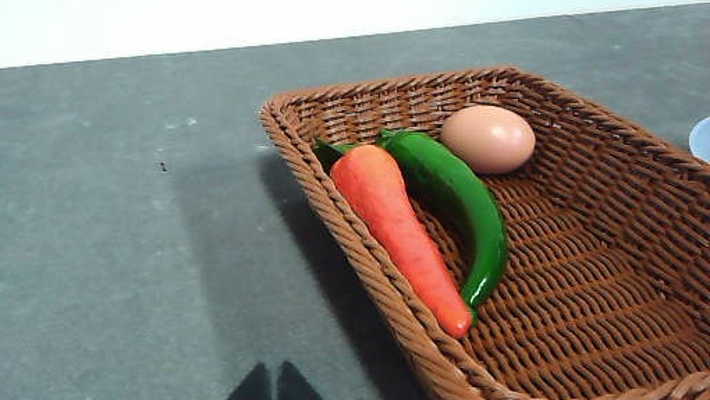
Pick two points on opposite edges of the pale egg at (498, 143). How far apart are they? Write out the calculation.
Real span ≈ 5.3 cm
Opposite edges: (459, 110), (522, 164)
Span in pixels = √((522 - 459)² + (164 - 110)²) = 83 px
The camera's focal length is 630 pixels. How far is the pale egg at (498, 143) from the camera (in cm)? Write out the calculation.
Depth = focal length · real span / span in pixels = 630 · 5.3 / 83 = 40.2 cm
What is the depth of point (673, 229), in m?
0.32
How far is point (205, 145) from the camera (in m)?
0.51
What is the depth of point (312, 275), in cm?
35.8
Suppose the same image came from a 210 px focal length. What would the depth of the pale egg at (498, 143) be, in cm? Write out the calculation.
Depth = focal length · real span / span in pixels = 210 · 5.3 / 83 = 13.4 cm
